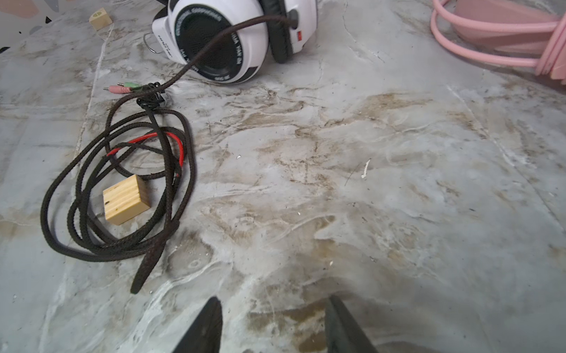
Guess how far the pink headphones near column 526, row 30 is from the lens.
19.0 cm
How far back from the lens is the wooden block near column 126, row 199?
19.5 cm
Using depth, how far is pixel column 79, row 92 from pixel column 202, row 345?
36.8 cm
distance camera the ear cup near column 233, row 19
20.0 cm
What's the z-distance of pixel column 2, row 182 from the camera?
23.8 cm
